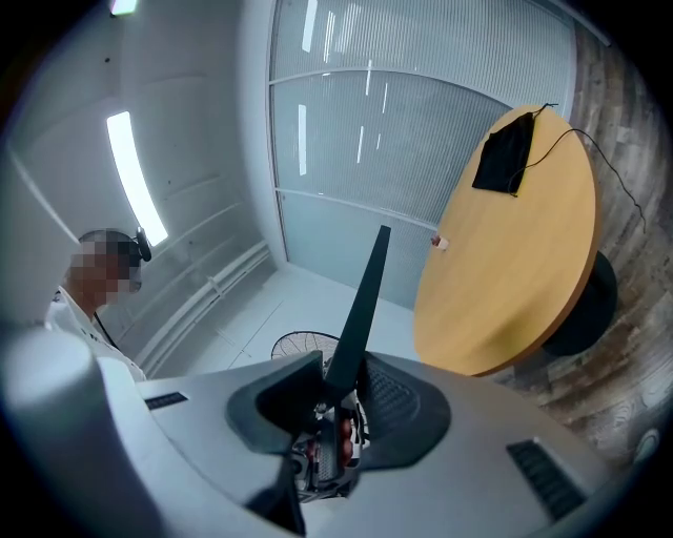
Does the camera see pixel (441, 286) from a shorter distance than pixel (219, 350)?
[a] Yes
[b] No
a
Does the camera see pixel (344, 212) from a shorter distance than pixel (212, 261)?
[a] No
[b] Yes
b
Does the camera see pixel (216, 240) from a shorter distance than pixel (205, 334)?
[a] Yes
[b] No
b
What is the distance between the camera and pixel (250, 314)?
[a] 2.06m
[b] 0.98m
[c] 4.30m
a
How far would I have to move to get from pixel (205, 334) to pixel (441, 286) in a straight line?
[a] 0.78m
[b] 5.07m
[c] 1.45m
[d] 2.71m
d
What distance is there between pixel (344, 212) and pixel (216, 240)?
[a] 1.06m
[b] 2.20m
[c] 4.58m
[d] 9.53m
b
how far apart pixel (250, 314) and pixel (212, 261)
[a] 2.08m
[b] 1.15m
b
